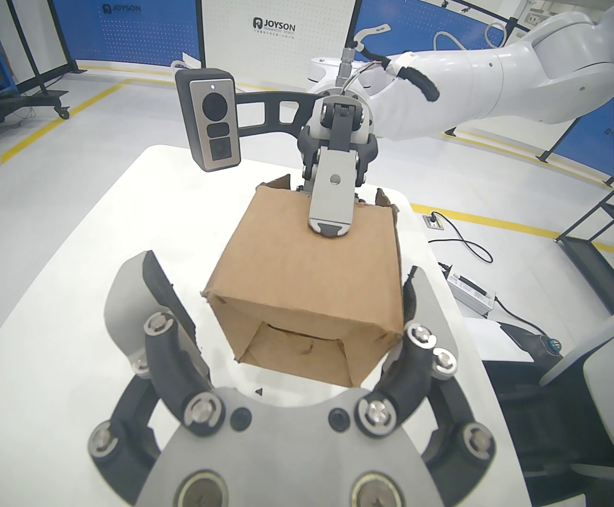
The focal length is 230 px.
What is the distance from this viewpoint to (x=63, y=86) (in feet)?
6.761

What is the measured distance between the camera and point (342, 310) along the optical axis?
0.286ft

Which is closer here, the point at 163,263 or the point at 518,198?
the point at 163,263

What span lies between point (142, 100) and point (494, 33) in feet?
11.307

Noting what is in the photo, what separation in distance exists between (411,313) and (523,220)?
2486 mm

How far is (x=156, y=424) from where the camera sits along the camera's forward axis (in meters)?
0.201

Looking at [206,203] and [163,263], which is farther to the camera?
[206,203]

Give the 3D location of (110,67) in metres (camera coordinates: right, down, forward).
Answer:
(-2.050, -2.134, 2.349)

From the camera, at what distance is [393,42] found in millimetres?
2117

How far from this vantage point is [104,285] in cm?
27.4

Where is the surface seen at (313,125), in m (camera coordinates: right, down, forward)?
(0.013, -0.083, 0.141)

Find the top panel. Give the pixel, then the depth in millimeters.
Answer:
[312,250], 105 millimeters

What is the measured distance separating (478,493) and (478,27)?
3.400m

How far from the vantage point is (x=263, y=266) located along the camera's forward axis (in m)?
0.099

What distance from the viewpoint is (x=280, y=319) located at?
0.095 m

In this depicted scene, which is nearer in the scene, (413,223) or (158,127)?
(413,223)

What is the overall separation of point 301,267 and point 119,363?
0.246m

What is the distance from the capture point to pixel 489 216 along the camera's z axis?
1.715 metres
